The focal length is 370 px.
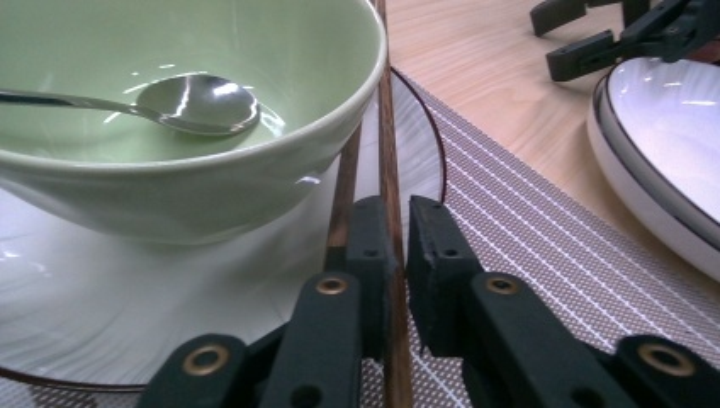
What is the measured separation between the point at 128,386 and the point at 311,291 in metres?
0.054

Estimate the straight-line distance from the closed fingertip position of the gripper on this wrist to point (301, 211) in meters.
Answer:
0.050

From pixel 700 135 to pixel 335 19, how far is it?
0.832 feet

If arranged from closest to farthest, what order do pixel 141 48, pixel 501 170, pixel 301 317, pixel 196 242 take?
pixel 301 317
pixel 196 242
pixel 141 48
pixel 501 170

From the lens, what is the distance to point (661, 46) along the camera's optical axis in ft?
0.724

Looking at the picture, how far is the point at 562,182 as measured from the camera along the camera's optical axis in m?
0.202

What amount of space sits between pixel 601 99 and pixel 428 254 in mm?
170

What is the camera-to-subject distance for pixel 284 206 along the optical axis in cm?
9.5

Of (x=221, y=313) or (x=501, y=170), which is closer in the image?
(x=221, y=313)

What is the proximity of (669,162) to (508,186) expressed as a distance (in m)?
0.112

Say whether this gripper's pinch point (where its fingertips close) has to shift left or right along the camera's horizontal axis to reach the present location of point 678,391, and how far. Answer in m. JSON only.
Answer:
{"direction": "right", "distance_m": 0.032}

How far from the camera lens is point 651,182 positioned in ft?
0.519

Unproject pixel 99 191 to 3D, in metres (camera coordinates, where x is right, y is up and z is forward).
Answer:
(-0.051, 0.002, 0.072)

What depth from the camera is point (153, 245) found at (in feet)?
0.429

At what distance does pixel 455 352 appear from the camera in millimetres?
79

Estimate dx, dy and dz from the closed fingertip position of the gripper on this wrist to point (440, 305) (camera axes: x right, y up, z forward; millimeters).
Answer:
(7, -14, -37)

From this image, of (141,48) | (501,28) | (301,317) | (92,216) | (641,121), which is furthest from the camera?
(501,28)

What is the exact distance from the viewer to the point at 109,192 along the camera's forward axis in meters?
0.072

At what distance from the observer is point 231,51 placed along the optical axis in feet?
0.532

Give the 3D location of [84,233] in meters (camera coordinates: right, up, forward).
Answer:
(-0.097, -0.010, 0.128)

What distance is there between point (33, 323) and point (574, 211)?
8.74 inches

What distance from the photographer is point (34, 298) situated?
11.1 centimetres

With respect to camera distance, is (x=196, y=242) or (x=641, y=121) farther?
(x=641, y=121)

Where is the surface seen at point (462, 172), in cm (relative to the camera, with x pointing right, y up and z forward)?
(5.3, 1.6, 19.1)

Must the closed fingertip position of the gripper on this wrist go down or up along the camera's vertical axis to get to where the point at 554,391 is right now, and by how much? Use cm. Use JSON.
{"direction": "down", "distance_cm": 1.6}

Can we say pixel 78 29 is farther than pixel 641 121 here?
No

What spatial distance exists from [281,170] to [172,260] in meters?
0.069
